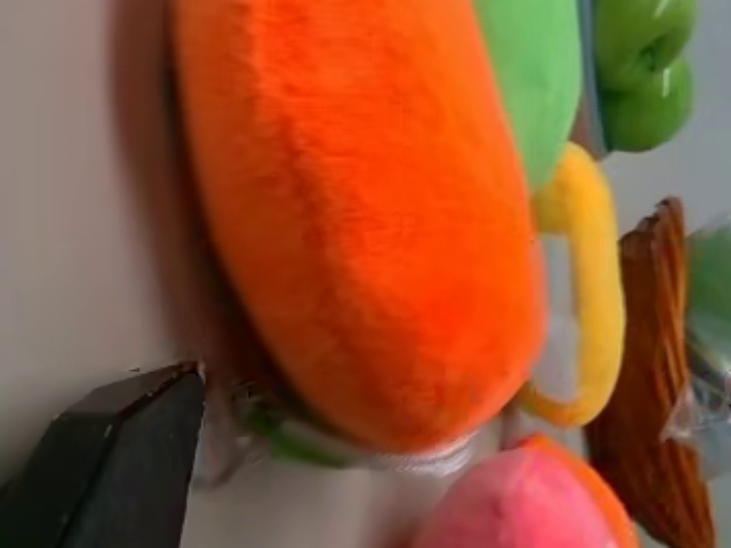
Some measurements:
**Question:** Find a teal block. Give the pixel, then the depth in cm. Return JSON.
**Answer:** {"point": null, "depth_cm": null}

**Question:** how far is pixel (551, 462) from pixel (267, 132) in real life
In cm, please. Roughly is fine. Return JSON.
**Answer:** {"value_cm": 10}

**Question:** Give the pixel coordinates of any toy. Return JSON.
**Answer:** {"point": [362, 157]}

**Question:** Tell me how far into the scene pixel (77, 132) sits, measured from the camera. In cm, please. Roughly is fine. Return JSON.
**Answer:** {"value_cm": 10}

